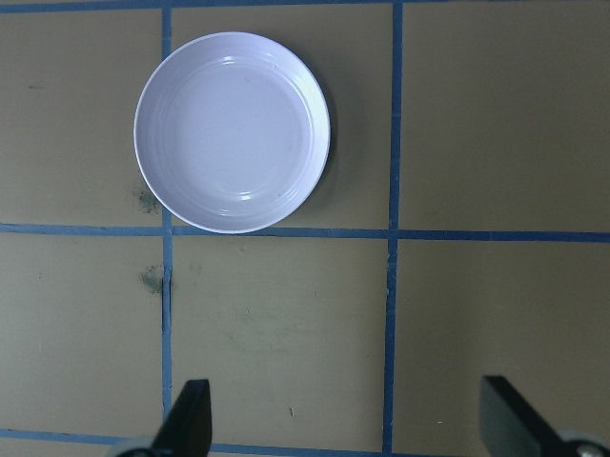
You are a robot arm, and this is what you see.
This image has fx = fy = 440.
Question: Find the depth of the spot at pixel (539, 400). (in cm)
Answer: 45.2 cm

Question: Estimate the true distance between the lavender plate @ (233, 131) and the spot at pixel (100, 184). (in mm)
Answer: 159 mm

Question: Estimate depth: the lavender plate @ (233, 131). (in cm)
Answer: 46.2 cm

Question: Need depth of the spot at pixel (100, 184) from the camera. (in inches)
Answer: 18.9 in

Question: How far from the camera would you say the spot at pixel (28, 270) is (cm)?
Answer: 49.1 cm

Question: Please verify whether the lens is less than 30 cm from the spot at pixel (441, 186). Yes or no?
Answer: no

